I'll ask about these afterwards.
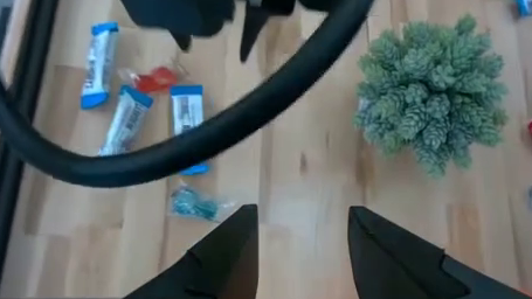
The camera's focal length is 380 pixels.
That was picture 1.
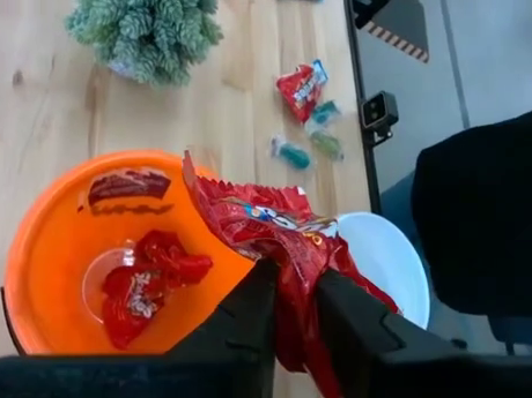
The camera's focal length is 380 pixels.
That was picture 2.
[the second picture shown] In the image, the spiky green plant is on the left.
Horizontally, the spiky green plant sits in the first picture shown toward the right.
